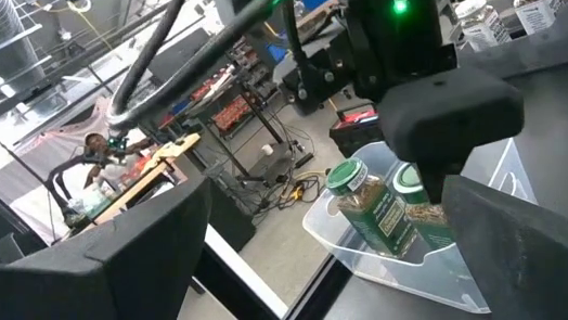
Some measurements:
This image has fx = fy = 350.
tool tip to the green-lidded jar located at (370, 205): 247 millimetres
